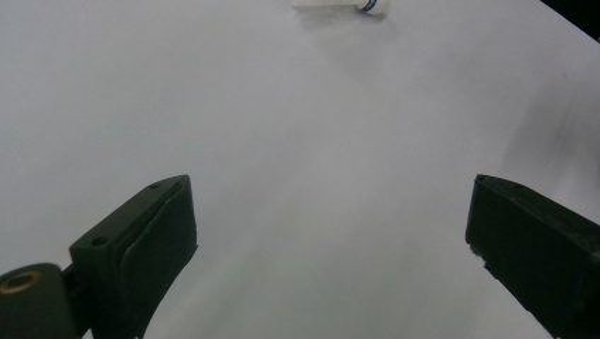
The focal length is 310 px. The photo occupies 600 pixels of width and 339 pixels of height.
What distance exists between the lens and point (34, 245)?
15.5 cm

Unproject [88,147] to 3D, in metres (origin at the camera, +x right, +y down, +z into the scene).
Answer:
(-0.125, -0.013, 0.180)

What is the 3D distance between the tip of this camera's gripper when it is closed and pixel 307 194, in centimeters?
8.4

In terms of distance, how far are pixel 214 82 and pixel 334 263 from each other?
0.146 m

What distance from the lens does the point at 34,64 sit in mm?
192

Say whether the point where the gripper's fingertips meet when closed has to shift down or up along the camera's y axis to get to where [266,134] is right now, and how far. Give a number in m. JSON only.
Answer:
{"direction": "up", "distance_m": 0.031}

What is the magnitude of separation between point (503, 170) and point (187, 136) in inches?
9.19

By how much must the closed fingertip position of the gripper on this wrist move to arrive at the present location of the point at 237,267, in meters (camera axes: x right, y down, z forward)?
(-0.045, 0.047, 0.058)

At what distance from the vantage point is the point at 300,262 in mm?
180

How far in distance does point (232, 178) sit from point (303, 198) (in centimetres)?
4.6

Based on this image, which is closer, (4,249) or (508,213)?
(508,213)

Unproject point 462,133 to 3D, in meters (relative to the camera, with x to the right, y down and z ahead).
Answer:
(0.128, -0.029, 0.243)

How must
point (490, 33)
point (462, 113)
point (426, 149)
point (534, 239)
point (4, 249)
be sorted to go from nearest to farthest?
point (534, 239)
point (4, 249)
point (426, 149)
point (462, 113)
point (490, 33)

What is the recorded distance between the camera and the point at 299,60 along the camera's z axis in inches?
9.38

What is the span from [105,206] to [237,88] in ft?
0.366

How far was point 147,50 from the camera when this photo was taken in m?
0.214

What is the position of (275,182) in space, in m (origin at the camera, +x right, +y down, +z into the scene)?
(-0.016, 0.008, 0.195)

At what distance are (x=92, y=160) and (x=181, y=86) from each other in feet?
0.236

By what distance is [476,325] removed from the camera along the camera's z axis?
18.6 centimetres

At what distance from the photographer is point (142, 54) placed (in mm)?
212

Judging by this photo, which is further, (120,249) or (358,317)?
(358,317)

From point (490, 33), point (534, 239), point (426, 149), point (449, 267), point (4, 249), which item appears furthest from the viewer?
point (490, 33)

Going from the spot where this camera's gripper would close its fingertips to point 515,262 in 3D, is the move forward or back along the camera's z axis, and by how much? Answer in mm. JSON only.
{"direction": "back", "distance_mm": 47}

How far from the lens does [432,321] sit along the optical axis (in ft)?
0.597

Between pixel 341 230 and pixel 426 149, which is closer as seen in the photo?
pixel 341 230

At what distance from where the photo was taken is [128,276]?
2.56 inches
